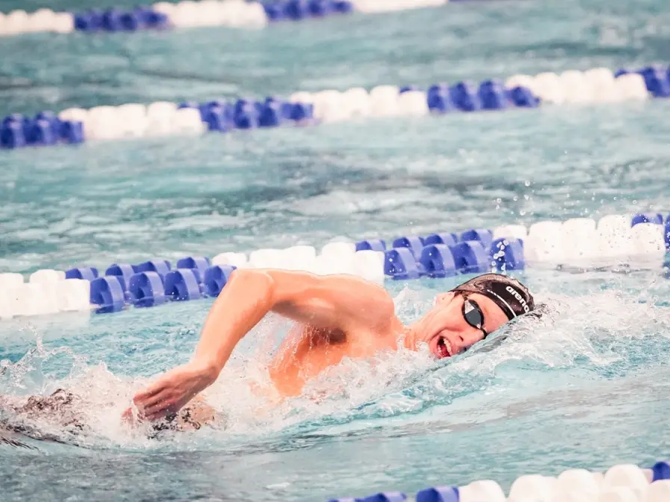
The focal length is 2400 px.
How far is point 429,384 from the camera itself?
7617 mm

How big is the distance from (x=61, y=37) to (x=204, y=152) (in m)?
5.92

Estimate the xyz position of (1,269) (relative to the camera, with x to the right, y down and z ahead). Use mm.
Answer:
(-1606, 90, 11584)

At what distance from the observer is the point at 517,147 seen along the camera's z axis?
50.0 ft

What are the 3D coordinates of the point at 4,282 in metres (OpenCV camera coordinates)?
(-1.51, 0.14, 10.94)

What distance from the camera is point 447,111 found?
17.2 meters

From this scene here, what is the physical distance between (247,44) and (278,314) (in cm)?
1435

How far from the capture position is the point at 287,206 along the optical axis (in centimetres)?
1338

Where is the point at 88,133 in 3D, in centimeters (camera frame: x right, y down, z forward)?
(-172, -82, 1670)

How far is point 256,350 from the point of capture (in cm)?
758

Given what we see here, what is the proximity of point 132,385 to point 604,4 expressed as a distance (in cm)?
1550

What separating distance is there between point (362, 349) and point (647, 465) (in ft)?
3.14

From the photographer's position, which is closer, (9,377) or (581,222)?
(9,377)

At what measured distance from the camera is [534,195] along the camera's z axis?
13381 mm

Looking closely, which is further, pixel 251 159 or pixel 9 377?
pixel 251 159

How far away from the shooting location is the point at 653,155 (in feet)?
47.8

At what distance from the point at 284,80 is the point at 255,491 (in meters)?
12.5

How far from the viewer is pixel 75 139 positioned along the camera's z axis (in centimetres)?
1655

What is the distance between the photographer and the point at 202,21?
22.4m

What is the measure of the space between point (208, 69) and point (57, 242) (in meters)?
7.30

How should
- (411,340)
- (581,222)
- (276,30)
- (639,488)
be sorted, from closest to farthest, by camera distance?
(639,488)
(411,340)
(581,222)
(276,30)

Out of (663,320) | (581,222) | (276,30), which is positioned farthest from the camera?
(276,30)
